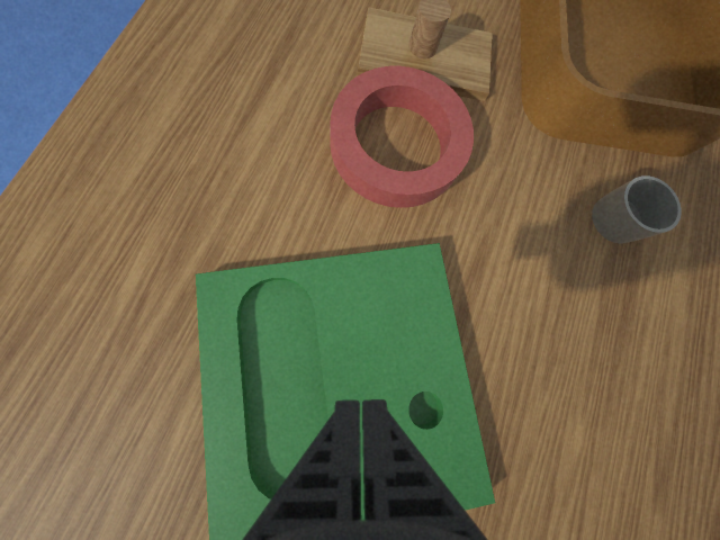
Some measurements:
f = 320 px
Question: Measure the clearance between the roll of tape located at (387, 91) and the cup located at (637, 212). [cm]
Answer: ~11.9cm

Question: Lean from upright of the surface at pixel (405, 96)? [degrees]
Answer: ~0 degrees

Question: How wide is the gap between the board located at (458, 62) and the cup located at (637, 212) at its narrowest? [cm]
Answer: ~13.1cm

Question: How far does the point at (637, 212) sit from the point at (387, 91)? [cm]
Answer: ~23.6cm

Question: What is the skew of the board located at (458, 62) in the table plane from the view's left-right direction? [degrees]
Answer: ~8 degrees

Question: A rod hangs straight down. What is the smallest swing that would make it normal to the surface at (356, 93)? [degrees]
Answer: ~0 degrees

